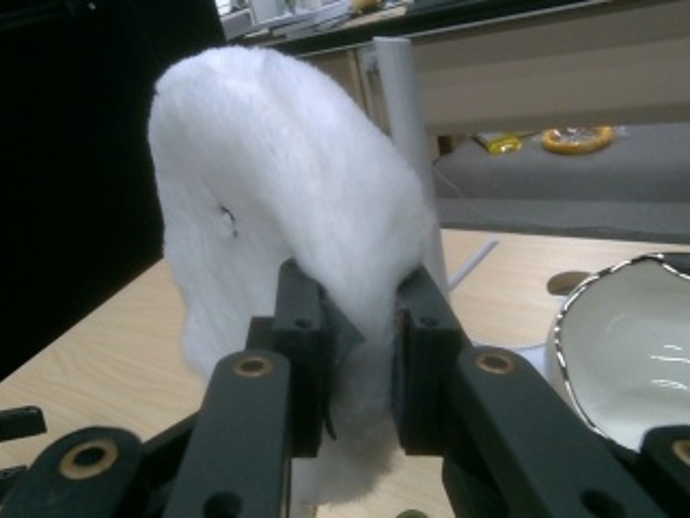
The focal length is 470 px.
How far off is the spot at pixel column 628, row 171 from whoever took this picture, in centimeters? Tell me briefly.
Estimated at 192.3 cm.
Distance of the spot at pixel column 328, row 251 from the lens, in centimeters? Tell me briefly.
About 9.0 cm.
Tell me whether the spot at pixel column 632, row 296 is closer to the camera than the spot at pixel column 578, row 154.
yes
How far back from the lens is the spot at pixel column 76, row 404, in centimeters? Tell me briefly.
It's 45.2 cm away.
